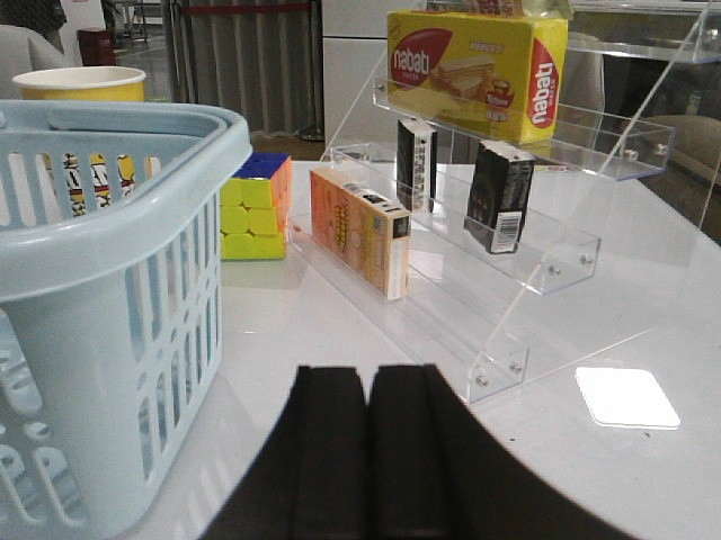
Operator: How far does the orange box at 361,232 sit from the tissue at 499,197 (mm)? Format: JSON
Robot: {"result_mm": 147}
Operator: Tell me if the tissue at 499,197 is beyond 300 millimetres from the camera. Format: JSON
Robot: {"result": true}
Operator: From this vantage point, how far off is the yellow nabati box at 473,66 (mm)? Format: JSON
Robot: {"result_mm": 463}
